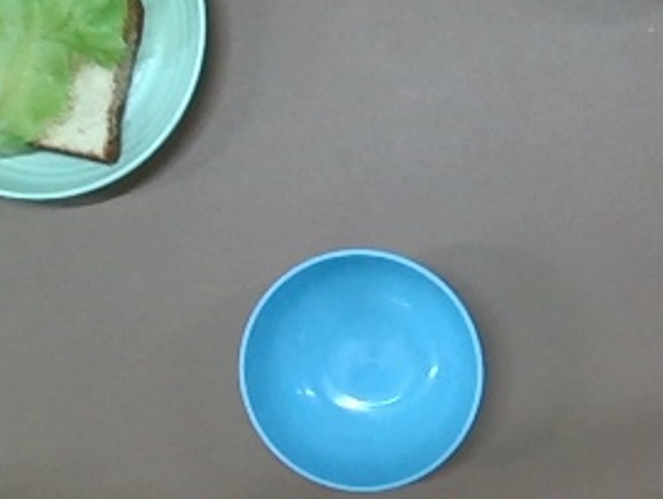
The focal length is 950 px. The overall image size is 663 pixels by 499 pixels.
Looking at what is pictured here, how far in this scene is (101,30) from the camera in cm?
57.7

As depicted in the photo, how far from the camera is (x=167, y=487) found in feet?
1.98

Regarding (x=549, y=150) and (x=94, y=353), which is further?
(x=94, y=353)

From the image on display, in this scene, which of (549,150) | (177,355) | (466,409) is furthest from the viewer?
(177,355)

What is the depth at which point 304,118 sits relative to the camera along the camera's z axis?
23.09 inches

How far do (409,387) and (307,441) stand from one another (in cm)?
6.8

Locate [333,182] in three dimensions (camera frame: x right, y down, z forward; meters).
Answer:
(0.003, -0.039, 0.584)

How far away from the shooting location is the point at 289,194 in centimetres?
58.8

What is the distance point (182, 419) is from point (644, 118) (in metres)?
0.34

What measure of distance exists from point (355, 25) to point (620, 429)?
28.9cm

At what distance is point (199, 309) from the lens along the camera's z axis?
1.962ft

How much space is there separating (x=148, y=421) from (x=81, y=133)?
17.6 centimetres

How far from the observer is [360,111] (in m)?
0.58

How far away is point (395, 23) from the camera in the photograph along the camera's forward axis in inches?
22.70

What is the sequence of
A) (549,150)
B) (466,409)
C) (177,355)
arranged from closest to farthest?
(466,409), (549,150), (177,355)

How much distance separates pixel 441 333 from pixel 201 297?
15.0 cm

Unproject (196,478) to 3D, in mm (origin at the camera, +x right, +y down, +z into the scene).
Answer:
(-83, 143, 599)

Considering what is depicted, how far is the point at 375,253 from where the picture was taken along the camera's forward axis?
21.08 inches

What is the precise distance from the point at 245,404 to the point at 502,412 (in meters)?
0.16

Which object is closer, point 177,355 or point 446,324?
point 446,324

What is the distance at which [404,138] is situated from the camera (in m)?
0.58

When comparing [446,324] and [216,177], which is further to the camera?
[216,177]

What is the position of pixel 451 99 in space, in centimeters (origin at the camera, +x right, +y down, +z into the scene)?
(7.2, -8.9, 57.1)
